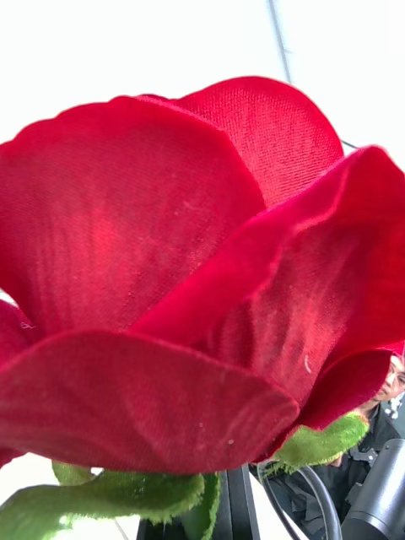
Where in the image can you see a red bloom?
(186,278)

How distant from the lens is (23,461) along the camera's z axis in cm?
50.1

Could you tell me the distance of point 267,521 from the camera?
0.654m
